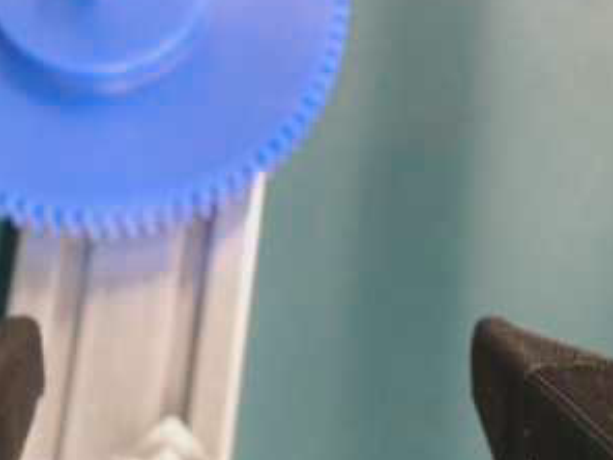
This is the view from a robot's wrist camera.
In camera coordinates, point (255, 15) has a depth of 12.6 inches.
In camera coordinates, point (255, 199) has a depth of 13.2 inches.
In camera coordinates, point (448, 332) has a depth of 13.4 inches.
In camera coordinates, point (210, 119) has a depth of 12.3 inches.
In camera coordinates, point (42, 214) has a depth of 12.1 inches.
In camera coordinates, point (125, 52) has a depth of 12.1 inches.
The estimated distance from point (125, 52) to point (210, 119) is 1.0 inches.
